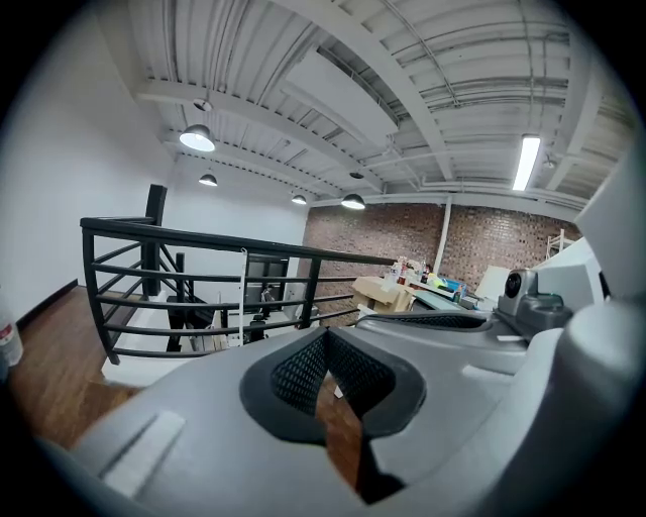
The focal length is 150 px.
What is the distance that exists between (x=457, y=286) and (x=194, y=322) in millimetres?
5954

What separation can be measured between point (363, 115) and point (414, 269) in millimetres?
1990

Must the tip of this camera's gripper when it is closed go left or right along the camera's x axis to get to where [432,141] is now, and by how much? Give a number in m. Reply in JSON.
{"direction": "right", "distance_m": 1.502}

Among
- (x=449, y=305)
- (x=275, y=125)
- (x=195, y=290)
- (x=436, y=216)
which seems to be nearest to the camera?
(x=449, y=305)

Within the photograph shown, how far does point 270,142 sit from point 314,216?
12.533 ft

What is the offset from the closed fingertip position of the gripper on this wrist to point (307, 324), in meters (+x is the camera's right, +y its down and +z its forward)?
(-0.146, 0.510, 1.062)

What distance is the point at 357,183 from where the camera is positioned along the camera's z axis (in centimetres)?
450.6

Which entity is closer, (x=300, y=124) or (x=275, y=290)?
(x=300, y=124)

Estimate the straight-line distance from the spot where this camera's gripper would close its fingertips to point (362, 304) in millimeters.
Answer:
719

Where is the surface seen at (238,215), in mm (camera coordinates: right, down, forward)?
(-3114, -1457, 5029)

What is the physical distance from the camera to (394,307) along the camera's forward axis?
0.64m

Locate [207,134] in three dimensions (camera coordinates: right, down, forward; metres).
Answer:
(-1.420, -1.470, 1.280)

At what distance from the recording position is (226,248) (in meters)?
0.72

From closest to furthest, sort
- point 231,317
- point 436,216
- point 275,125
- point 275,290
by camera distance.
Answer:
point 275,125 < point 436,216 < point 231,317 < point 275,290

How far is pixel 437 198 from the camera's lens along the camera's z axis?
2796 millimetres

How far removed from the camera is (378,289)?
0.70m

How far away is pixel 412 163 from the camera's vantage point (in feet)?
8.37

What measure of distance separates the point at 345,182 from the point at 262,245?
4606 millimetres

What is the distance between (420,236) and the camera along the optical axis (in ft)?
10.38

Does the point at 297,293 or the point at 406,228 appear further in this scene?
the point at 297,293

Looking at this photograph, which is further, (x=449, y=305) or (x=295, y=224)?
(x=295, y=224)

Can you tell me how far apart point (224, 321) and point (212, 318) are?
1.401 feet

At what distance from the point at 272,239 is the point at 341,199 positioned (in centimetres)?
319.4

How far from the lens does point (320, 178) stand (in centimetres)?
470.4

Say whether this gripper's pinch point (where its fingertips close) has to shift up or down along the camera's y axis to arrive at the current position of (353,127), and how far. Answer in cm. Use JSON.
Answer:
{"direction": "up", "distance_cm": 188.9}

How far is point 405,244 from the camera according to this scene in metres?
3.44

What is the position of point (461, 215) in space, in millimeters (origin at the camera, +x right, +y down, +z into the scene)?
(2830, -824, 2456)
